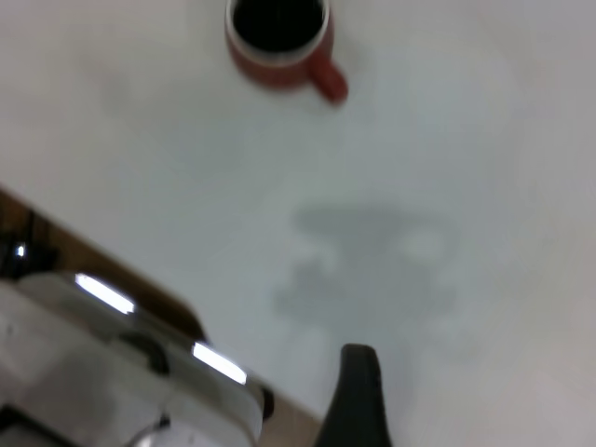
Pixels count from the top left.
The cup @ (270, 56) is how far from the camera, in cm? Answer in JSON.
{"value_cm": 47.5}
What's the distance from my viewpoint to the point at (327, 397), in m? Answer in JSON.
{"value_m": 0.531}
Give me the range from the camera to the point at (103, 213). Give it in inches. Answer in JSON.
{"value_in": 20.9}
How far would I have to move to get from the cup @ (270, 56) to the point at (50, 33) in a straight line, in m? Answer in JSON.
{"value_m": 0.216}
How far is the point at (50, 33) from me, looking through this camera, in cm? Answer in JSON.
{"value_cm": 53.0}
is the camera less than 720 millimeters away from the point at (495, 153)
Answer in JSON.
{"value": true}
